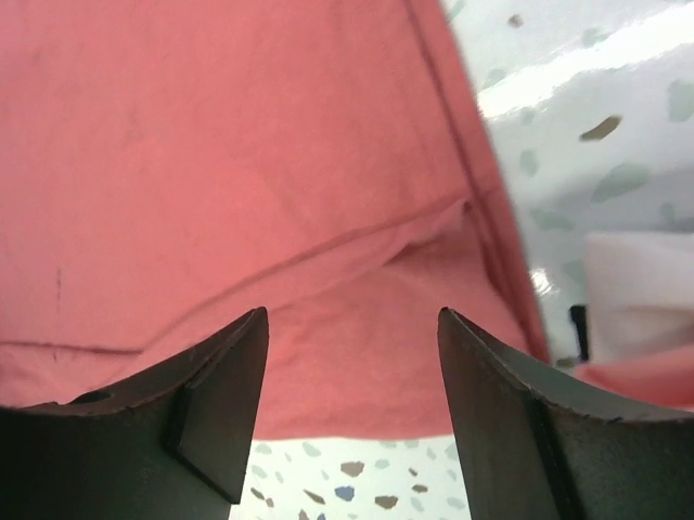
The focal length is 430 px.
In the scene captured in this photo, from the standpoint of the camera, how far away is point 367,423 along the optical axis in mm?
267

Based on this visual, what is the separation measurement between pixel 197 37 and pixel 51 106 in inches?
5.90

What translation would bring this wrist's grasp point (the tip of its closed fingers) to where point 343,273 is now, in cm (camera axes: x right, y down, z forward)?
(-0.6, -1.4, 8.9)

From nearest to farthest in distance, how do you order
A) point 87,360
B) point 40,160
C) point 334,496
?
point 334,496
point 40,160
point 87,360

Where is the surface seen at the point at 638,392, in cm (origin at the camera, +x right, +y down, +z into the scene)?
(7.5, 3.3, 11.1)

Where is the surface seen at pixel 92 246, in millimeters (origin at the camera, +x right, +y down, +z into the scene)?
(-208, -16, 334)

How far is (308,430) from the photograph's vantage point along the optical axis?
0.960 ft

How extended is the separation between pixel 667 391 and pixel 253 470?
31.2 cm

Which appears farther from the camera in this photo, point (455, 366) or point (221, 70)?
point (221, 70)

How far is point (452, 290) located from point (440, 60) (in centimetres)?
10.6

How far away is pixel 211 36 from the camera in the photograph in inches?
8.85

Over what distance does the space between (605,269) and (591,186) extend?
2.00 inches

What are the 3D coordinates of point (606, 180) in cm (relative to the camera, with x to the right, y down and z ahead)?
(10.0, -3.4, 16.8)

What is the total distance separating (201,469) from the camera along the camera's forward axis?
0.08 m

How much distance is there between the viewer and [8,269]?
0.41 meters

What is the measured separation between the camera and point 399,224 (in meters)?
0.21

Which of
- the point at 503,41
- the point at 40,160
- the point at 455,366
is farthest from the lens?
the point at 40,160

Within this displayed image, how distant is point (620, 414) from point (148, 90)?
28.5cm

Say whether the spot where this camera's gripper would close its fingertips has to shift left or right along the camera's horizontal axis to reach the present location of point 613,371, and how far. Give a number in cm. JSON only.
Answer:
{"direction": "right", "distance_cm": 7.5}

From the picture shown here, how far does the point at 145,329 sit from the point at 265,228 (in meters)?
0.16

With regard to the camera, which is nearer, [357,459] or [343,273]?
[343,273]

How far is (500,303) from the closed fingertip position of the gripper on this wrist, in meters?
0.09

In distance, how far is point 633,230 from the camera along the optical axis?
0.555ft

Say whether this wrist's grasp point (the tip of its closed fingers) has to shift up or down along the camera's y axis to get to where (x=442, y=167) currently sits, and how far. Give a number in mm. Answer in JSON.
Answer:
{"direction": "up", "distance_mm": 63}

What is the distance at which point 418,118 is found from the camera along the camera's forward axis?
0.629 feet

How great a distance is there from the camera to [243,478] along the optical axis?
0.12 metres
